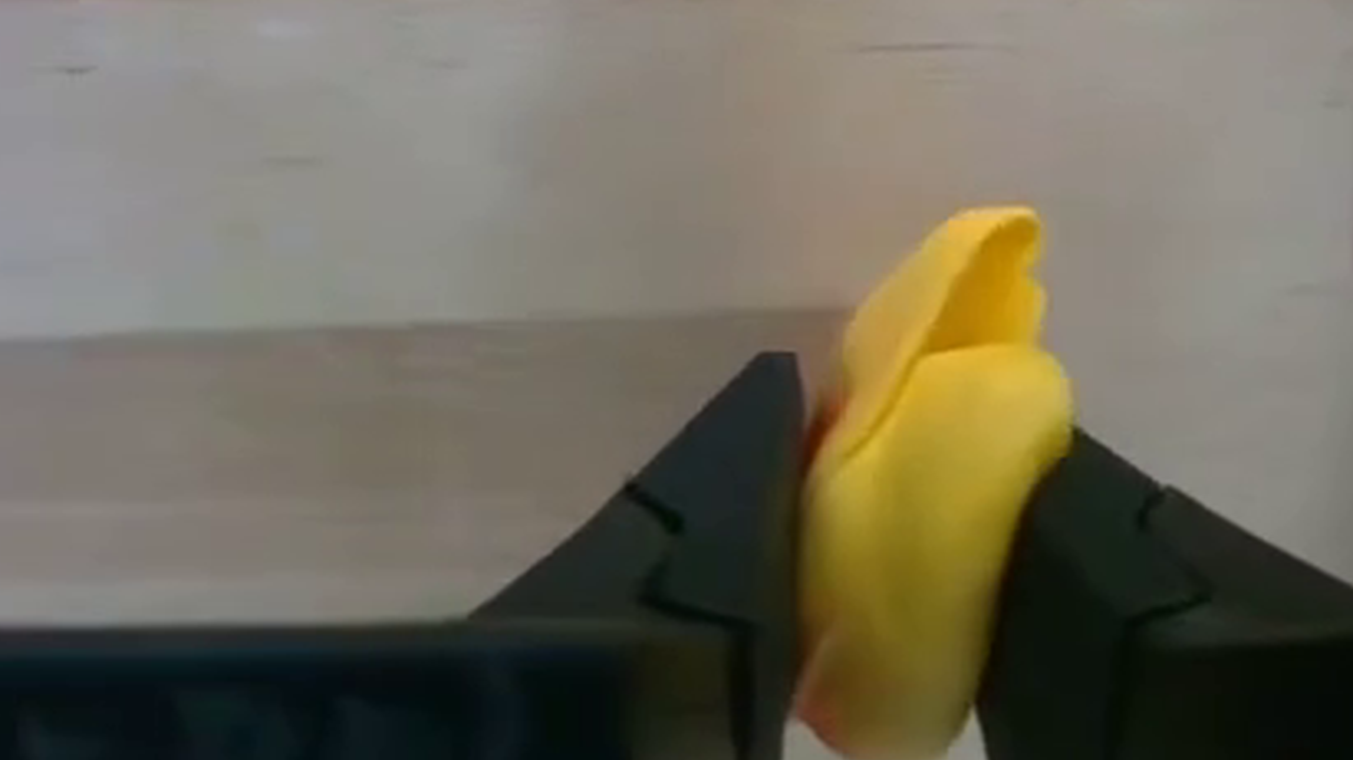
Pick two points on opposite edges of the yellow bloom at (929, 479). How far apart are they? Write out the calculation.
Real size: about 5.0 cm
Edge pixels: (843, 754), (1016, 205)
Size in the image = sqrt((1016 - 843)^2 + (754 - 205)^2) = 576 px
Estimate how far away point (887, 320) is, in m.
0.098
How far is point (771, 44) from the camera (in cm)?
10.9
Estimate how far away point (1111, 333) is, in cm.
11.9
